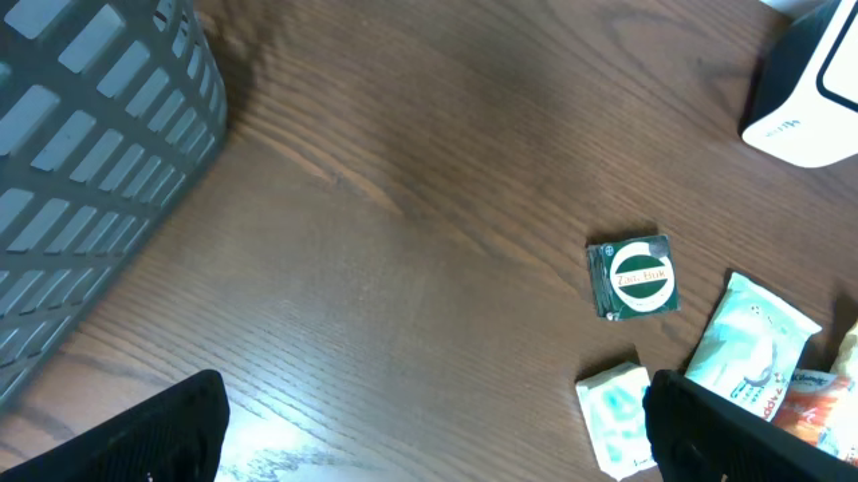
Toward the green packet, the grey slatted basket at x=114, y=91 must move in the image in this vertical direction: down.
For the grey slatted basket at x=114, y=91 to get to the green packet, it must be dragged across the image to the right.
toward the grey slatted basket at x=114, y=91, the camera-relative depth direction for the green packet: closer
